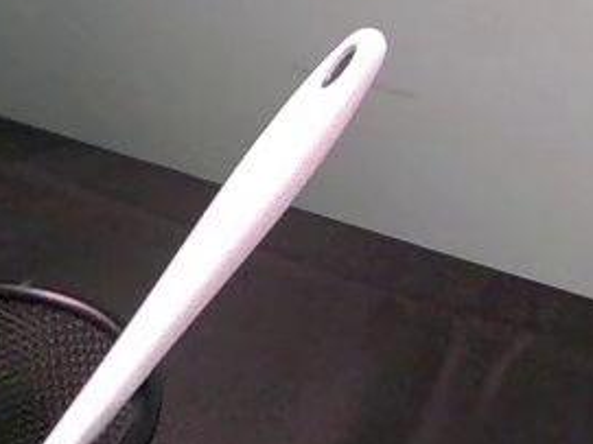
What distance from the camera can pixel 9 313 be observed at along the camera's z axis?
8.55 inches

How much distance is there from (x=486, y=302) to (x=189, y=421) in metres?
0.14

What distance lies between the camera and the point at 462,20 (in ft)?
2.25

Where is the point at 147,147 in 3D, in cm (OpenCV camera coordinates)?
(-14.8, -7.6, 91.1)

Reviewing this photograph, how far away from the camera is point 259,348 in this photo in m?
0.36

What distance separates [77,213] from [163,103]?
44.7 centimetres

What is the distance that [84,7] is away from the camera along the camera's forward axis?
0.87 meters

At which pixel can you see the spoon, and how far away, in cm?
(202, 267), 15.2 cm

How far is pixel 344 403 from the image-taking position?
13.33 inches

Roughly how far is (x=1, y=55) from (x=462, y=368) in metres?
0.74

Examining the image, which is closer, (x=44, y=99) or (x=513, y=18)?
(x=513, y=18)

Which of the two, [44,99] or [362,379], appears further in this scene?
[44,99]

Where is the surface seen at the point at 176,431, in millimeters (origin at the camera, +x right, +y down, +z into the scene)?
(-43, 77, 329)

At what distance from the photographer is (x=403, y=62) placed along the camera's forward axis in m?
0.73

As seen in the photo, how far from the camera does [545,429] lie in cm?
32.3

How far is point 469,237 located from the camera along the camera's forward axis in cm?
77.7

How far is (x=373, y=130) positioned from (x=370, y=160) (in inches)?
1.22

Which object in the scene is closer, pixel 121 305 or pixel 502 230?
pixel 121 305
